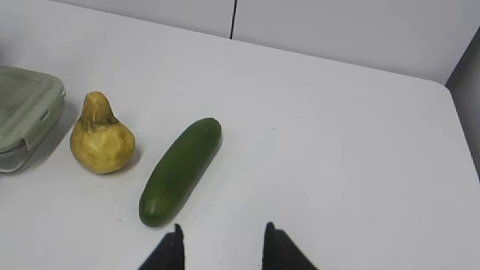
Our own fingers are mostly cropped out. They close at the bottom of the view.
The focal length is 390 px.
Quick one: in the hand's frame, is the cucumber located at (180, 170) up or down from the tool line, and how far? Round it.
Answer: The gripper's vertical error to the cucumber located at (180, 170), expressed in its own frame, is 10 cm down.
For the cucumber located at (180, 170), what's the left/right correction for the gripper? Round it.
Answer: The left-right offset of the cucumber located at (180, 170) with respect to the end effector is 4 cm to the left.
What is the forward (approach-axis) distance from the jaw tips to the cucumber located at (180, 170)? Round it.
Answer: In the pointing direction, the distance still to close between the jaws and the cucumber located at (180, 170) is 30 cm.
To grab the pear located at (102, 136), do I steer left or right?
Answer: With the gripper as reference, the pear located at (102, 136) sits to the left.
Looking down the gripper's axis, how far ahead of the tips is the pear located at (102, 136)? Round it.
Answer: Counting only the direction the gripper points, the pear located at (102, 136) is ahead of the jaw tips by 31 cm.
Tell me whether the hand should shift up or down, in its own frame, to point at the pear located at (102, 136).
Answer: In the gripper frame, pointing straight at the pear located at (102, 136) requires the gripper to move down.
